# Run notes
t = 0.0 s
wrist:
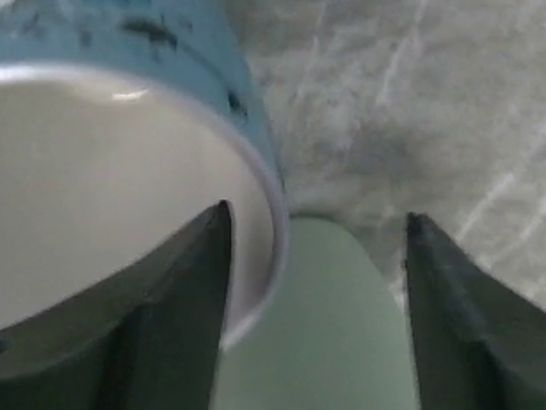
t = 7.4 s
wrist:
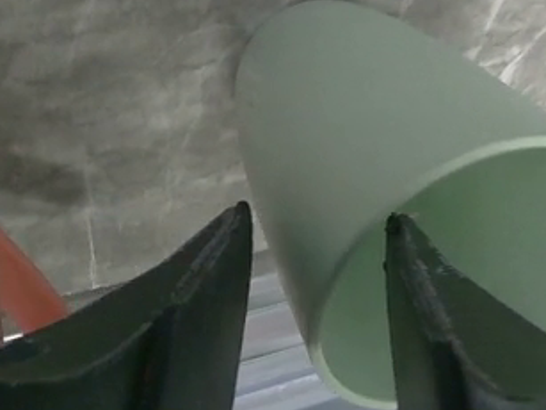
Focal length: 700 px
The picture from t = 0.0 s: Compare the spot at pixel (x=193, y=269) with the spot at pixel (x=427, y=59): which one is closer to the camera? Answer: The nearer one is the spot at pixel (x=193, y=269).
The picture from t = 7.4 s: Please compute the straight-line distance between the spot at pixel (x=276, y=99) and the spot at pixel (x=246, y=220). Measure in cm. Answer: They're about 4.3 centimetres apart.
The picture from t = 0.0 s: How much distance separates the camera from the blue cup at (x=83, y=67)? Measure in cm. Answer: It's roughly 11.4 centimetres from the lens.
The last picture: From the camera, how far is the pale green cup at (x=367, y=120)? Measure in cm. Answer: 14.2 centimetres.
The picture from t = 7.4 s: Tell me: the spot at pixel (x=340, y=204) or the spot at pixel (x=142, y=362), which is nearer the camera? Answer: That's the spot at pixel (x=142, y=362).
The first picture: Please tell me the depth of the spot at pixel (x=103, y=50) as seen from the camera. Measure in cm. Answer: The depth is 11.9 centimetres.
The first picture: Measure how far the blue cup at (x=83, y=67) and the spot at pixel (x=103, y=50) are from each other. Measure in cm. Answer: 0.7 centimetres
